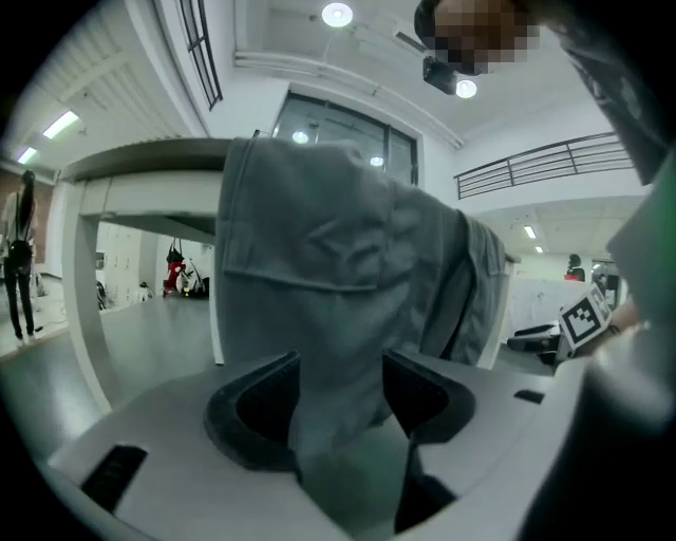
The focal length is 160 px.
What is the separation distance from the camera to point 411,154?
344.7 cm

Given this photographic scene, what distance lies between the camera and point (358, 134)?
2933mm

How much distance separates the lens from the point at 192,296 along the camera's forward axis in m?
1.699

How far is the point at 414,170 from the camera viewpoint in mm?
3444

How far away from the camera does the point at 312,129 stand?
2.595m

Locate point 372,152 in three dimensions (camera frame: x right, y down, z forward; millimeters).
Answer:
(715, -2720, 3077)

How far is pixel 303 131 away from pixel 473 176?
13.745 feet

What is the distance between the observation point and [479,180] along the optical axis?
2.896 meters

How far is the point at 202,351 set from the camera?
823mm

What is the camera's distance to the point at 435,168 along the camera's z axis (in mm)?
3257

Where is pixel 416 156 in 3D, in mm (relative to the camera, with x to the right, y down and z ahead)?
(1963, -3001, 3366)

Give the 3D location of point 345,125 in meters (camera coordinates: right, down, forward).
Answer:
(0.117, -3.301, 2.811)

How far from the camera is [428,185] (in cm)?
320.6
